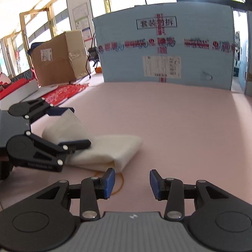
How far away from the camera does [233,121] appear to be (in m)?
0.239

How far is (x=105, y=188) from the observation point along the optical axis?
3.51 inches

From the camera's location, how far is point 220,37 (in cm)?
28.7

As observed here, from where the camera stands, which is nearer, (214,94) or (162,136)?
(162,136)

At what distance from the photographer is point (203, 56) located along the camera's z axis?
0.350 metres

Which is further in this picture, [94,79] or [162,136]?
[94,79]

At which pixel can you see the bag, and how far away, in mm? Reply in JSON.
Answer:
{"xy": [112, 151], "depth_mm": 187}

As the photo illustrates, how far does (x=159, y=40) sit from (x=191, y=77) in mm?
153

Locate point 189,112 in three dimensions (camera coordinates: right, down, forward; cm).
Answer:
(13.5, -3.0, 28.7)

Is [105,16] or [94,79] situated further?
[94,79]

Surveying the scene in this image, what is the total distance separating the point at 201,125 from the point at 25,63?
442.5cm

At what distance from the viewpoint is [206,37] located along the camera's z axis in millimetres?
311

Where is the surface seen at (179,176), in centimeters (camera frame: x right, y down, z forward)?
(6.8, 6.3, 16.8)

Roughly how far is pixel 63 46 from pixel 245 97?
79.0 centimetres

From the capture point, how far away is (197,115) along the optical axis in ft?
0.899

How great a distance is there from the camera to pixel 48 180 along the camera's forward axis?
0.629 ft

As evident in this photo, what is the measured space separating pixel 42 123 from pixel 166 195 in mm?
390

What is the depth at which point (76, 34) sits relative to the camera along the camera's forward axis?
24.46 inches
